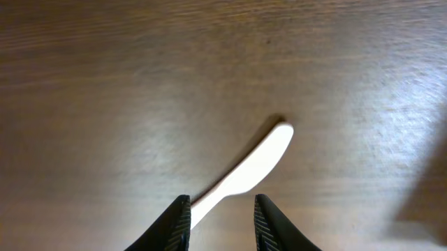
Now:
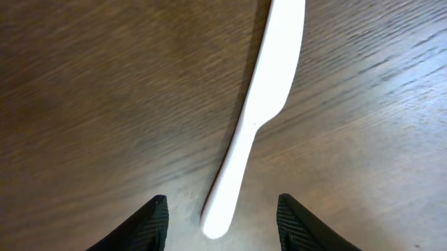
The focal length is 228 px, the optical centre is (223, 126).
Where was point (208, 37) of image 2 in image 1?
[210, 139]
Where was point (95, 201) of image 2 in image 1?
[93, 192]
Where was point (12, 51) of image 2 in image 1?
[66, 101]
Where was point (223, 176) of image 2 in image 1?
[190, 208]
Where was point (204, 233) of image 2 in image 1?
hidden
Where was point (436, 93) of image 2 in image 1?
[351, 212]
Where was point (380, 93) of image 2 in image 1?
[315, 201]
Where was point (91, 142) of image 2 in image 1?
[104, 163]
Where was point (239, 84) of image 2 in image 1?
[221, 168]
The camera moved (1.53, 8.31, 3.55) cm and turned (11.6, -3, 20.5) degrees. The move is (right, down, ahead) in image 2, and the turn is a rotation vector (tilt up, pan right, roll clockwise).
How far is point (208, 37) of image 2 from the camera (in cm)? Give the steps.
Match in image 1: (210, 139)
Lens distortion: small
Corrected for the turn = (210, 139) rotated by (-11.6, 3, -20.5) degrees = (235, 187)
Parallax in y = 187 − 37 = 150 px
Pixels from centre = 187 − 126 = 61 px
Depth = (focal length × move down − pixels from centre × move ahead) / parallax = (228 × 8.31 − 61 × 3.55) / 150 = (1894.68 − 216.55) / 150 = 1678.13 / 150 = 11.2 cm
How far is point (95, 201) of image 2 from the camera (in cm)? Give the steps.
Match in image 1: (93, 192)
Lens distortion: small
Corrected for the turn = (93, 192) rotated by (-11.6, 3, -20.5) degrees = (138, 287)
Parallax in y = 287 − 201 = 86 px
Pixels from centre = 287 − 126 = 161 px
Depth = (focal length × move down − pixels from centre × move ahead) / parallax = (228 × 8.31 − 161 × 3.55) / 86 = (1894.68 − 571.55) / 86 = 1323.13 / 86 = 15.4 cm
